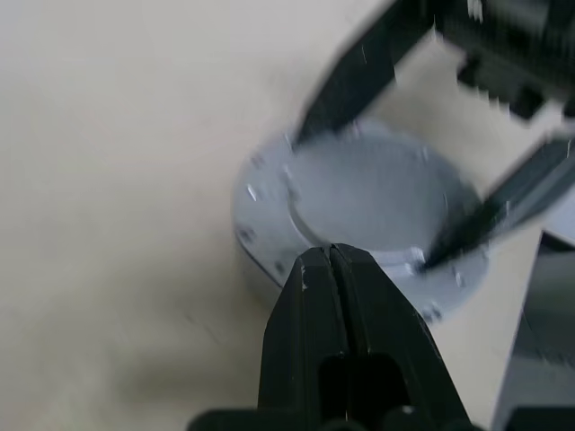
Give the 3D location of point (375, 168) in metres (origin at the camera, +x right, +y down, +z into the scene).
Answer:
(0.034, -0.020, 0.138)

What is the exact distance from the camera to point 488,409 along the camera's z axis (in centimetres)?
12.3

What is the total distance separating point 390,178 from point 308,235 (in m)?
0.042

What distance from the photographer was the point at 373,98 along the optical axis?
142 mm

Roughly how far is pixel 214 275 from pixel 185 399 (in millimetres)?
45

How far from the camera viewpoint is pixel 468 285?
0.114 m

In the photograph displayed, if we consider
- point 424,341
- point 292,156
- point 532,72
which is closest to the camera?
point 424,341

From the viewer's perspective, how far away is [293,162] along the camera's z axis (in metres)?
0.136

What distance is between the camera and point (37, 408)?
0.108 m

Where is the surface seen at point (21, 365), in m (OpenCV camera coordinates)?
(-0.087, 0.048, 0.114)

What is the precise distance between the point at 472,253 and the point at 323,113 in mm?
73

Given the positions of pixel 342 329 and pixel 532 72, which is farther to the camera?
pixel 532 72

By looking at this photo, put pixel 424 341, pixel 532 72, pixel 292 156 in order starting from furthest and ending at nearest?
1. pixel 292 156
2. pixel 532 72
3. pixel 424 341

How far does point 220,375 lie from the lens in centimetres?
12.1

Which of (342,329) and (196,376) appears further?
(196,376)

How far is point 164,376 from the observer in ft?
0.389

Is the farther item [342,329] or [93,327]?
[93,327]

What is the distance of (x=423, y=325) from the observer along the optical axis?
6.6 cm

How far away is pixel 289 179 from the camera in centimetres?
13.2

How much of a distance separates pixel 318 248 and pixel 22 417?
103 millimetres

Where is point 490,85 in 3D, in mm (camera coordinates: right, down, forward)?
(70, -46, 120)

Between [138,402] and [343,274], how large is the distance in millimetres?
85
